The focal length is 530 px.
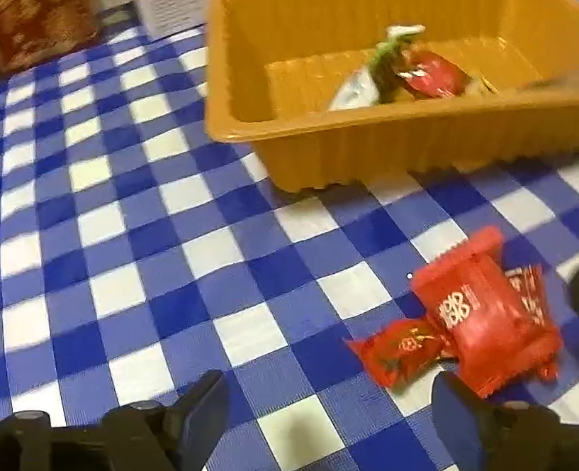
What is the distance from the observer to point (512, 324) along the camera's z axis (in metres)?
0.19

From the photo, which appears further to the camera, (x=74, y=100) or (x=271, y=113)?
(x=74, y=100)

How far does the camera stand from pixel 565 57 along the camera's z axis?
342mm

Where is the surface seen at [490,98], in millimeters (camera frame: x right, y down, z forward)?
(101, -70, 248)

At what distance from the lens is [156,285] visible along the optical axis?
0.884ft

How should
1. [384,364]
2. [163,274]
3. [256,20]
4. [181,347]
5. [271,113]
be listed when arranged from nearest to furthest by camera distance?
[384,364], [181,347], [163,274], [271,113], [256,20]

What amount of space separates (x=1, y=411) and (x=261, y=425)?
0.427 feet

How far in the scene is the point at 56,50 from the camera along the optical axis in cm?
47.0

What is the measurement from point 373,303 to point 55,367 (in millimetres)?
160

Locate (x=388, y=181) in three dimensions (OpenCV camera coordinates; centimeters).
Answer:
(5.8, -3.2, 30.5)

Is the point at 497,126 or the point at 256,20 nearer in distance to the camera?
the point at 497,126

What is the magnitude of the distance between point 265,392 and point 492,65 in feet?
1.03

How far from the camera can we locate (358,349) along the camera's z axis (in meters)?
0.22

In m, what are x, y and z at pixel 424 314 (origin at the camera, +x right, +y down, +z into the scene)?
(0.063, 0.037, 0.243)

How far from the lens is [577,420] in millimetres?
191

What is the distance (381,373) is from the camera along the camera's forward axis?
21.1cm

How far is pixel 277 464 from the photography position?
199 mm

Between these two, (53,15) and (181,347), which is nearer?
(181,347)

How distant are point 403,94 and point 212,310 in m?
0.18

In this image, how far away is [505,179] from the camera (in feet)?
0.97

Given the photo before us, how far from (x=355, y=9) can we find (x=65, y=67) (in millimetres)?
277

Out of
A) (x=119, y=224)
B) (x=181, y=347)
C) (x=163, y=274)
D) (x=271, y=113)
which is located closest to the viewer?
(x=181, y=347)

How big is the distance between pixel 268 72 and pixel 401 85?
4.97 inches
